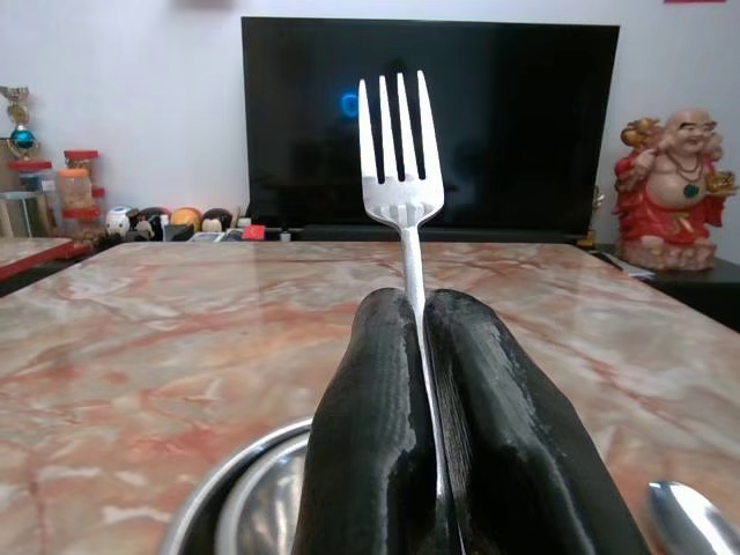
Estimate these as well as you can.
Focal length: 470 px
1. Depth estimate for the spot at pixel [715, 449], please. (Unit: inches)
12.3
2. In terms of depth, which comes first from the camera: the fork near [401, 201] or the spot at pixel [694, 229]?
fork near [401, 201]
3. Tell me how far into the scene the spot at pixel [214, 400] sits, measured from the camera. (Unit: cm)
36.4
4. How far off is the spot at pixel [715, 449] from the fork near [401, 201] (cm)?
32.3
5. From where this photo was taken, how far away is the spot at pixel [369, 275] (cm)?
69.3
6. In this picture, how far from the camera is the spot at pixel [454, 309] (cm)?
8.3
